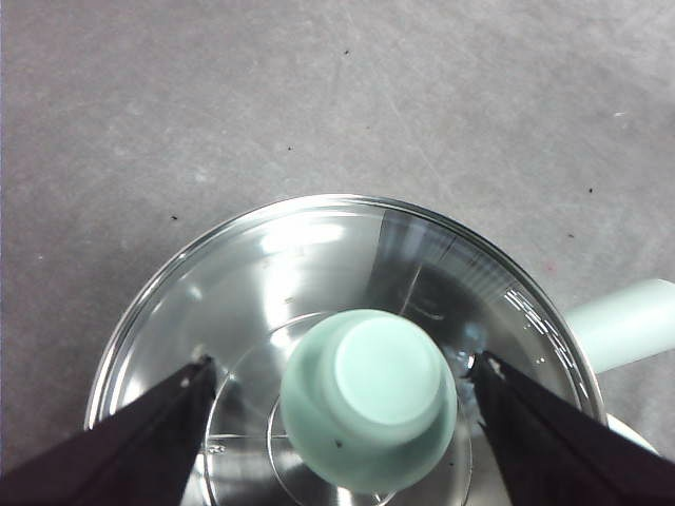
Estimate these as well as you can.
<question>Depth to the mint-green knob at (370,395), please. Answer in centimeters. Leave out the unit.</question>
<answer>11.2</answer>
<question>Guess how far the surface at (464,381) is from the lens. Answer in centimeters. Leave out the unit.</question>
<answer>19.0</answer>
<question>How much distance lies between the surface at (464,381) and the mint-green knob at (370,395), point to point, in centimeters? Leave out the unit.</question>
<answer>9.0</answer>
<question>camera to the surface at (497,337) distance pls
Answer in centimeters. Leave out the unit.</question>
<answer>18.4</answer>
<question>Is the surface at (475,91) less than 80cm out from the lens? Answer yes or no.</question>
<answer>Yes</answer>
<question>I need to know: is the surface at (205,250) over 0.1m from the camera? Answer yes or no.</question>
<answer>Yes</answer>
